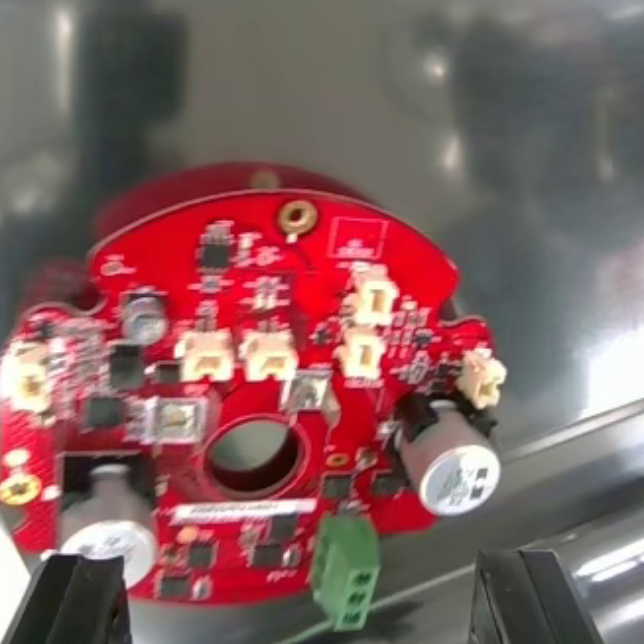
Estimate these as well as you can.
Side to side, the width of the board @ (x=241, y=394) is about 89mm.
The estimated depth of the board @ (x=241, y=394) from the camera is 139mm.
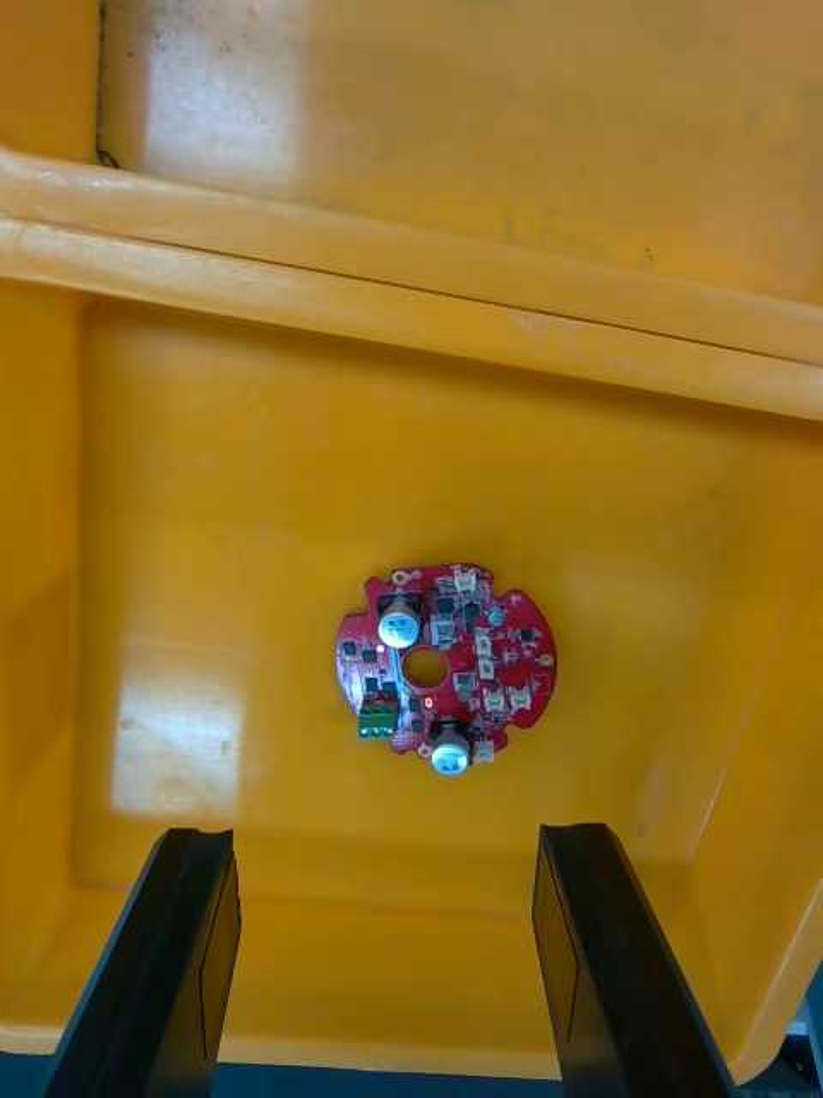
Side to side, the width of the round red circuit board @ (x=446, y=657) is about 93mm.
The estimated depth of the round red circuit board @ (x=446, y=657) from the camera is 279mm.
